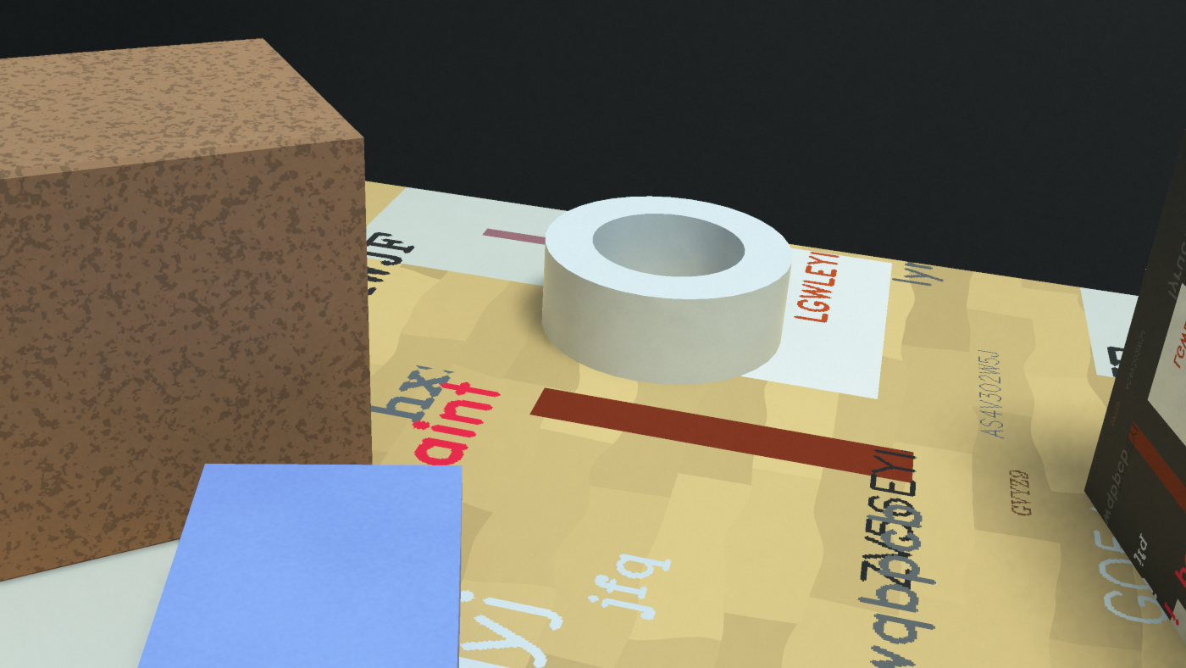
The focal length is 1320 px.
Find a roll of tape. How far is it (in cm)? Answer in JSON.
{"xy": [661, 309], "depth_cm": 25.5}
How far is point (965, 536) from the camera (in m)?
0.22
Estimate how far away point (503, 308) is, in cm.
28.8
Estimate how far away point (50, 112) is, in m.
0.19
